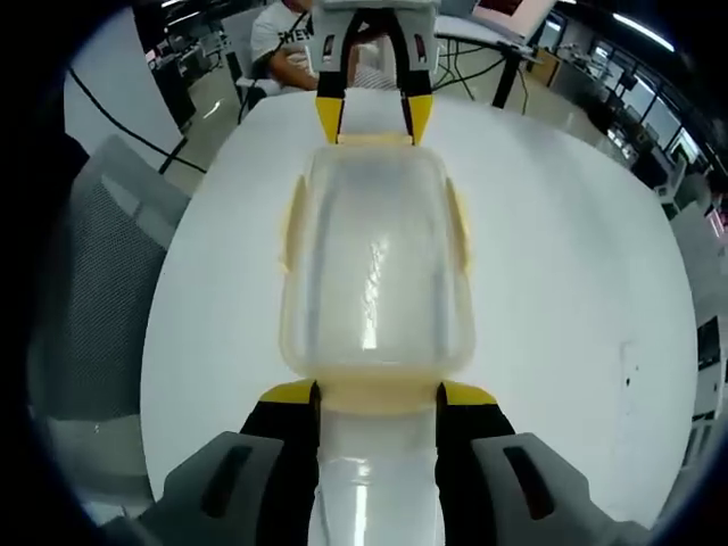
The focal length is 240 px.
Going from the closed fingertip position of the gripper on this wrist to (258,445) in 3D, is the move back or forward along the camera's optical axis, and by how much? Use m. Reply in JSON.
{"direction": "back", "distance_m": 0.073}

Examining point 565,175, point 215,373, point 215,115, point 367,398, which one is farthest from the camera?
point 215,115

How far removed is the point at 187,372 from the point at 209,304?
7.3 centimetres

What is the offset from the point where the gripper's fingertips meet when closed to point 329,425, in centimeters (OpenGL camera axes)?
(-4.4, -5.8, -2.9)

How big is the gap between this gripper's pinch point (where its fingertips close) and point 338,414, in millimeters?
70

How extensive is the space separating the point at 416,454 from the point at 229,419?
15.7 cm

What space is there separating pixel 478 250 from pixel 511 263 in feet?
0.123

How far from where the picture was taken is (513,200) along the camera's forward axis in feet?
0.792

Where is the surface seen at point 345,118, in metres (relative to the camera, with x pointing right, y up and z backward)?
(-0.040, 0.234, -0.302)

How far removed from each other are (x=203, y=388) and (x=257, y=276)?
0.120m

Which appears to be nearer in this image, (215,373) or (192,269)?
(215,373)

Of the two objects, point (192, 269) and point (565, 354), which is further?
point (192, 269)

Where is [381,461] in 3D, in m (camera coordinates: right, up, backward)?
(0.007, -0.141, -0.145)

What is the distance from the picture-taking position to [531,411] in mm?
155

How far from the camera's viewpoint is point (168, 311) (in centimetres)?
18.8

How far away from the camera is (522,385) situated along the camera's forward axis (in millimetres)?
165

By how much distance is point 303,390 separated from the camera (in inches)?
3.70

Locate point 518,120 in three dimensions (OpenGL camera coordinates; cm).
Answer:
(28.3, 30.5, -33.2)

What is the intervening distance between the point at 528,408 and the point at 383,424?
0.128 metres

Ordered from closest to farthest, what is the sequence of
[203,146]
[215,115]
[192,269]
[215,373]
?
[215,373]
[192,269]
[203,146]
[215,115]

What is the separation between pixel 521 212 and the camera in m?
0.235

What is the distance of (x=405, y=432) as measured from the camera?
15.5cm

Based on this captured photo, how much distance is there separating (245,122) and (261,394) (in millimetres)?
420

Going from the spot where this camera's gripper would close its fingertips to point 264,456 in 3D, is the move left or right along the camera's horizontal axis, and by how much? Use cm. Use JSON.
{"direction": "left", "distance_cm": 4.2}

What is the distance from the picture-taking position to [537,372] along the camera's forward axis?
6.63 inches

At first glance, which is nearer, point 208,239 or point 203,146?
point 208,239

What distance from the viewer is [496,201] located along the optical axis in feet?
0.785
